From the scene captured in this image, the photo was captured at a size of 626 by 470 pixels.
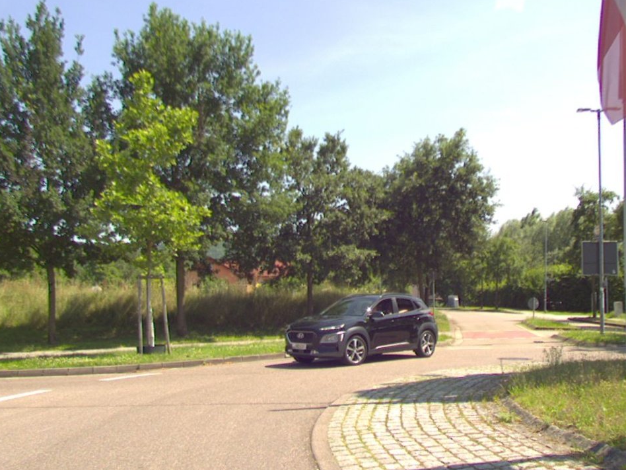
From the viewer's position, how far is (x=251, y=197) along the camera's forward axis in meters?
28.9

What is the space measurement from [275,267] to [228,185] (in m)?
4.92

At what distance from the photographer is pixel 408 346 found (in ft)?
50.2

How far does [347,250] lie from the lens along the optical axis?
27.8 meters

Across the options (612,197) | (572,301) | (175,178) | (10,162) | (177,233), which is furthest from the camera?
(572,301)

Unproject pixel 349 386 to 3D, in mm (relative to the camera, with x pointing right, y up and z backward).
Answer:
(604, -2400, -10619)

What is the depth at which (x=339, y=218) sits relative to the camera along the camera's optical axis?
28.5 m

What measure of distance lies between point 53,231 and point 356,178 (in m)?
13.2

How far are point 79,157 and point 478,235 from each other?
20387mm

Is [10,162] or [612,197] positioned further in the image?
[612,197]

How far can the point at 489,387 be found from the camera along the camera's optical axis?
30.9 ft

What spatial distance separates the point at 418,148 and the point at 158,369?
22.1 meters

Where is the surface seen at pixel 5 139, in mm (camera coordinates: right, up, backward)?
(-10614, 3162, -23372)

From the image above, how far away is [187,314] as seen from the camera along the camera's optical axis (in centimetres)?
2976

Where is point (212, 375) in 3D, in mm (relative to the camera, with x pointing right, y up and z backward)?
(-2040, -2809, -13416)

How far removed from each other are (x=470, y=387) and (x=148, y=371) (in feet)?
26.7

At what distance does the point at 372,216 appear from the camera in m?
30.1

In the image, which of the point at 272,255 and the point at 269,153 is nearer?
the point at 269,153

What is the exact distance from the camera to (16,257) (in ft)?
80.7

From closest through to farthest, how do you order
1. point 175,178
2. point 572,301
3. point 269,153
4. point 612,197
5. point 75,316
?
point 175,178 → point 269,153 → point 75,316 → point 612,197 → point 572,301

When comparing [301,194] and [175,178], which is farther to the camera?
[301,194]

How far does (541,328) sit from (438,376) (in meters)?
20.1

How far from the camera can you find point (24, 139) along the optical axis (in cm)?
2384
